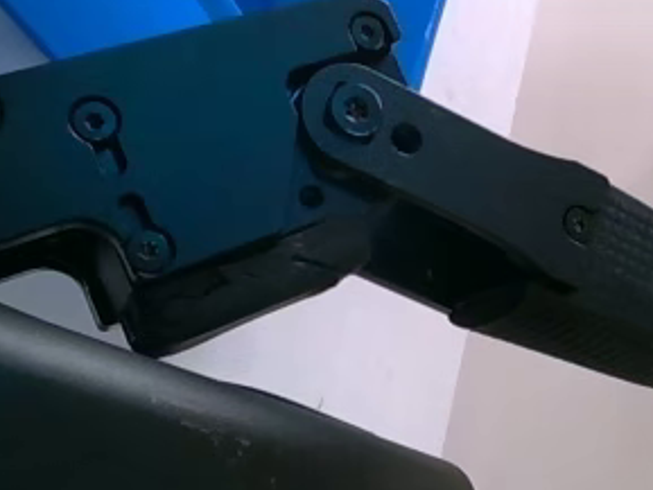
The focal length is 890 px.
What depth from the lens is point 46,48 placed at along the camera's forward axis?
0.249 meters

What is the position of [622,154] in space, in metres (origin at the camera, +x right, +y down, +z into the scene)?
(0.300, -0.091, 0.875)

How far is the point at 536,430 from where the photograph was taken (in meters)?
0.792

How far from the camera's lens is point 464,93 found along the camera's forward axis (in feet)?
1.845

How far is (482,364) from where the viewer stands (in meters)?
0.838

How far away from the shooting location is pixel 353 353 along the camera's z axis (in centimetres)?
45.5

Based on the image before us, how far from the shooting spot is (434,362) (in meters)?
0.551

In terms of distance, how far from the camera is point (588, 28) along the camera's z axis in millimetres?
937

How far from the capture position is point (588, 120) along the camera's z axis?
903mm

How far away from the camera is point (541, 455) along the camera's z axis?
30.81 inches
